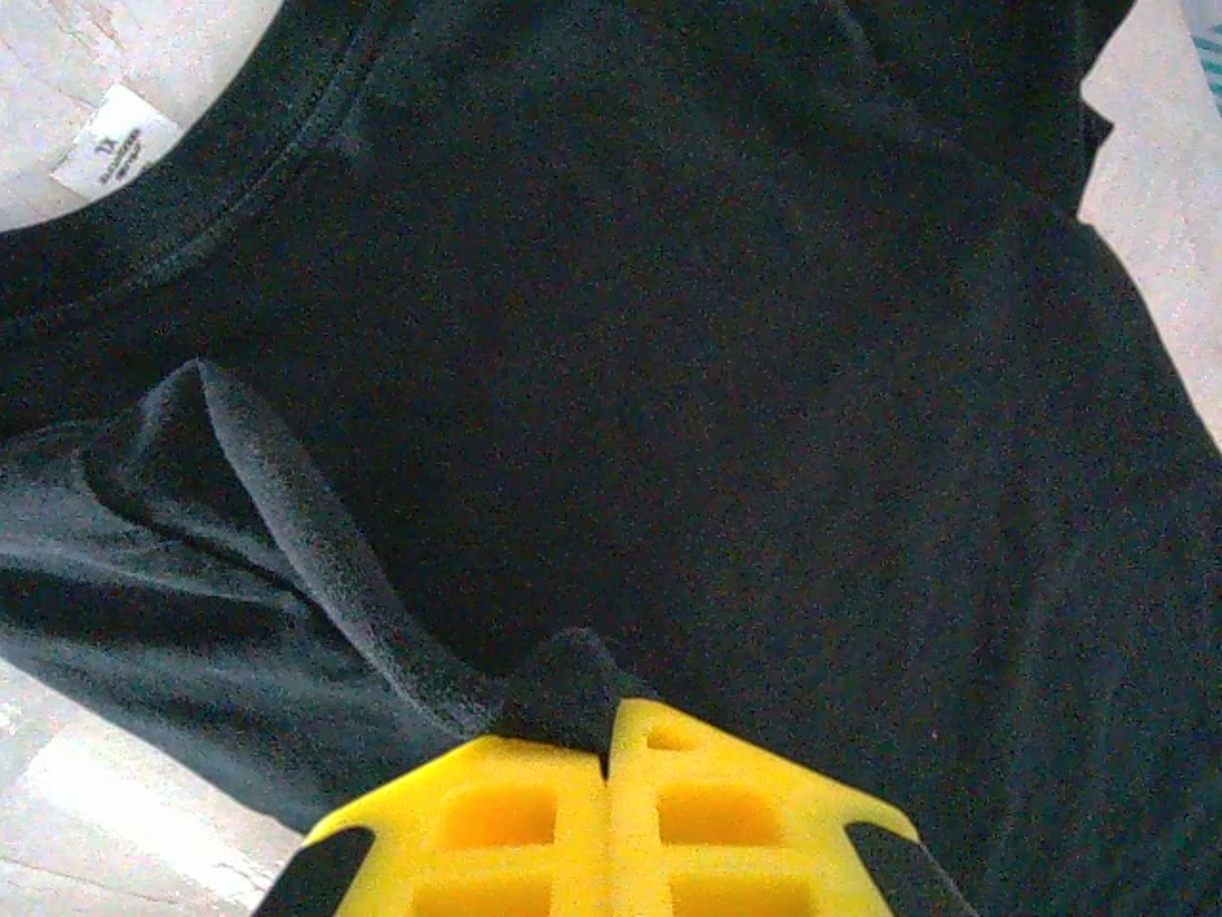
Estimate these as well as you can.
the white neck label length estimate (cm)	3
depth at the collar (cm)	21
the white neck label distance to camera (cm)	20
